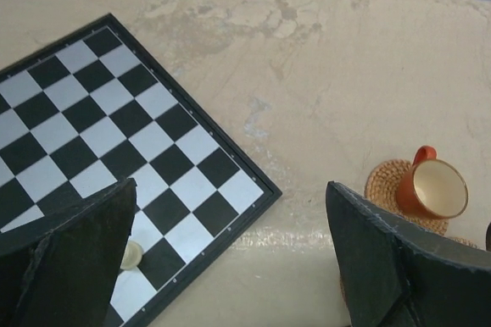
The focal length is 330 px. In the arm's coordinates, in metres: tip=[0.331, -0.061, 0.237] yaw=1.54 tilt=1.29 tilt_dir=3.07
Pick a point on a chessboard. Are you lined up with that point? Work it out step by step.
Chessboard: at (86, 115)
Going straight down, the gripper lands at: (211, 245)
Gap right in the picture ≈ -0.144 m
Gap up in the picture ≈ 0.134 m
Picture right, in the arm's axes = (cos(yaw), sin(yaw)) = (cos(1.54), sin(1.54)) = (0.031, 1.000)
Picture up, in the arm's axes = (-sin(yaw), cos(yaw)) = (-1.000, 0.031)
Move = gap right * picture right + gap up * picture up = -0.144 * (0.031, 1.000) + 0.134 * (-1.000, 0.031) = (-0.138, -0.140) m
New position = tip + move = (0.331, -0.061) + (-0.138, -0.140) = (0.193, -0.201) m
Length of the move = sqrt((-0.138)^2 + (-0.140)^2) = 0.197 m
Lined up (within 0.02 m)? 0.197 >= 0.02, so no
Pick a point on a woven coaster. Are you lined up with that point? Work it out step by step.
Woven coaster: at (383, 180)
Going straight down, the gripper lands at: (211, 245)
Gap right in the picture ≈ 0.206 m
Gap up in the picture ≈ 0.079 m
Picture right, in the arm's axes = (cos(yaw), sin(yaw)) = (cos(1.54), sin(1.54)) = (0.031, 1.000)
Picture up, in the arm's axes = (-sin(yaw), cos(yaw)) = (-1.000, 0.031)
Move = gap right * picture right + gap up * picture up = 0.206 * (0.031, 1.000) + 0.079 * (-1.000, 0.031) = (-0.073, 0.208) m
New position = tip + move = (0.331, -0.061) + (-0.073, 0.208) = (0.258, 0.147) m
Length of the move = sqrt((-0.073)^2 + 0.208^2) = 0.220 m
Lined up (within 0.02 m)? 0.220 >= 0.02, so no
